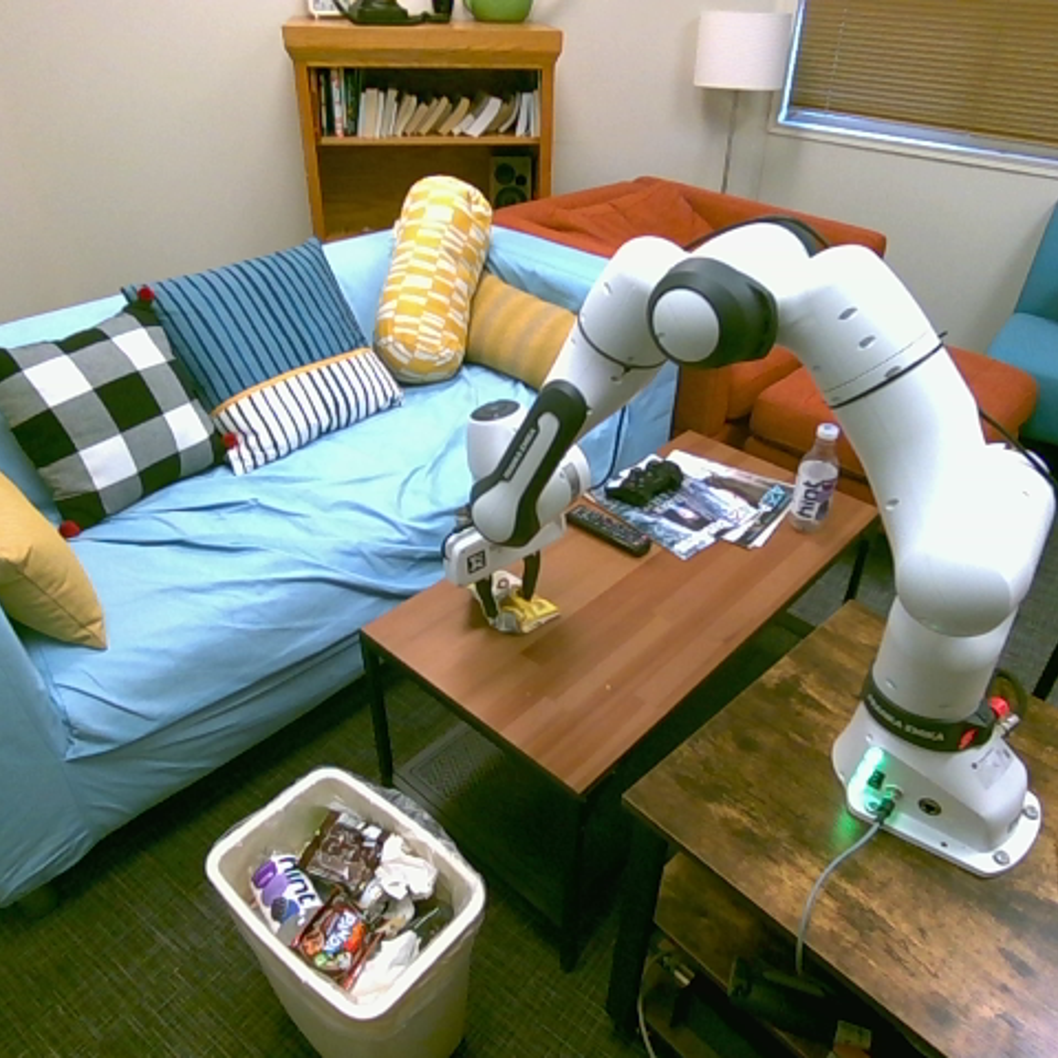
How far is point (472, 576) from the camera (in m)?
1.253
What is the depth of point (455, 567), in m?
1.226
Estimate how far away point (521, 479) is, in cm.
103.4
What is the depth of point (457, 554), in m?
1.216
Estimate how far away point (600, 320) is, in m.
0.925
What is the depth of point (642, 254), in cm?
87.7
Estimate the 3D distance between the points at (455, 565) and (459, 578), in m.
0.025
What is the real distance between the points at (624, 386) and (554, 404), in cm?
7.9
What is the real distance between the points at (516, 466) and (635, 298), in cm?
24.5
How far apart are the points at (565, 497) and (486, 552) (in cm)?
19.2
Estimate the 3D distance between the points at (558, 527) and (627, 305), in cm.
48.2
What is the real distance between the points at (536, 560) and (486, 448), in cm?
25.1
